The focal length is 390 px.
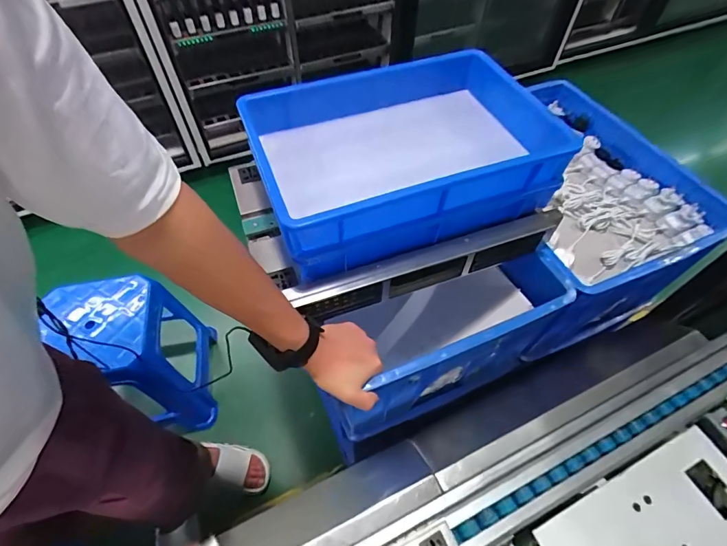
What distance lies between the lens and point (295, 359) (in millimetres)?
493

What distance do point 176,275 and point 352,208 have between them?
0.687 feet

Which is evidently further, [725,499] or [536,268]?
[725,499]

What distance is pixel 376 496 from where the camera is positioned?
0.664 meters

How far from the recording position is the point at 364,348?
0.539m

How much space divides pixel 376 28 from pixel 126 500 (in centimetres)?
193.8

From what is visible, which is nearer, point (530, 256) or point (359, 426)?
point (530, 256)

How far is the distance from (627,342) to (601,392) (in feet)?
0.546

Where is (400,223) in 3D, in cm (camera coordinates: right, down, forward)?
(5.1, -6.7, 53.0)

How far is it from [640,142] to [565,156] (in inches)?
17.92

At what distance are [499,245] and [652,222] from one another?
414 mm

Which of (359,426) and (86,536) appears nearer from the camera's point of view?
(359,426)

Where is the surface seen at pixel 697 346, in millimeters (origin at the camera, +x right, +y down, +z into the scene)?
(680, 150, 789)

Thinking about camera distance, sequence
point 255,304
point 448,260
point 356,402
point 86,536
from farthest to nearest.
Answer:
point 86,536
point 448,260
point 356,402
point 255,304

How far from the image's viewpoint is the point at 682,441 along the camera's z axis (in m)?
0.720

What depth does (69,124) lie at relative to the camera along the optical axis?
10.09 inches

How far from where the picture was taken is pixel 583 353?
840 mm

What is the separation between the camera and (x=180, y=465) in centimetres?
77.2

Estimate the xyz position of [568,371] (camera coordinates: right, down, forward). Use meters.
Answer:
(0.419, 0.202, 0.793)

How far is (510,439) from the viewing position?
685 millimetres

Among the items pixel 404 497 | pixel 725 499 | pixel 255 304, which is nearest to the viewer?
pixel 255 304

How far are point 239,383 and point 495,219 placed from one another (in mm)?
1038

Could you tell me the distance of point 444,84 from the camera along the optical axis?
67.8 centimetres
